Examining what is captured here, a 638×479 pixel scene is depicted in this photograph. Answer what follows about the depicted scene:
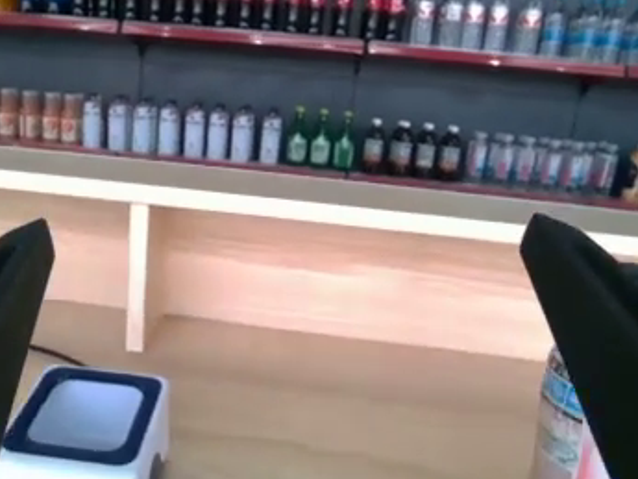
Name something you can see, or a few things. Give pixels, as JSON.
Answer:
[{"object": "scanner", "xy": [82, 457]}]

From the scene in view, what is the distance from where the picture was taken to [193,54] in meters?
1.998

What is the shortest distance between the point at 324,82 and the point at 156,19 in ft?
1.883

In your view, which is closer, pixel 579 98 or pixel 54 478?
pixel 54 478

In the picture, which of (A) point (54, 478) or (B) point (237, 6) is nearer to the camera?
(A) point (54, 478)

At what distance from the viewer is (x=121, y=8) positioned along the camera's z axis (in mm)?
1879

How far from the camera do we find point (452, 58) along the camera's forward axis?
74.11 inches

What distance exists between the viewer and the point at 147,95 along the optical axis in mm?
2058

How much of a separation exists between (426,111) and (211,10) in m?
0.756

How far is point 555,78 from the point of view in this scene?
195.1 cm

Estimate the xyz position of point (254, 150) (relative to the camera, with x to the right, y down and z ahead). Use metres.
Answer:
(-0.224, -0.298, 2.023)

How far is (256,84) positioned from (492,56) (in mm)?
735

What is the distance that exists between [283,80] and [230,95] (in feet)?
0.624

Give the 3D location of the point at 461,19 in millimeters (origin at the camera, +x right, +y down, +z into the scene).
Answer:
(419, -661, 1890)

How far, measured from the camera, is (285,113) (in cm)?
202.3

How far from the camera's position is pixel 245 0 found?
1.869 m

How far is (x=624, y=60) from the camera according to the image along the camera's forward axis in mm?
1884
